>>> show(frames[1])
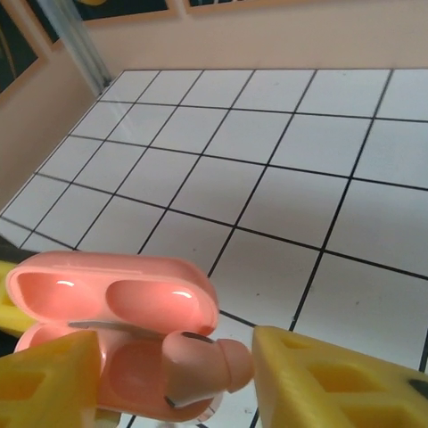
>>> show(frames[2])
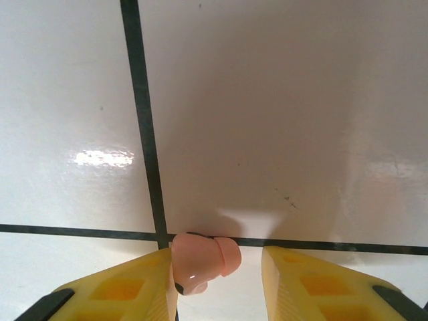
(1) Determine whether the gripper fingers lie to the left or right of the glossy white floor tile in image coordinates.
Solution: Right
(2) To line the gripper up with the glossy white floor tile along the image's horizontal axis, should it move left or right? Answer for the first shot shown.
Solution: Right
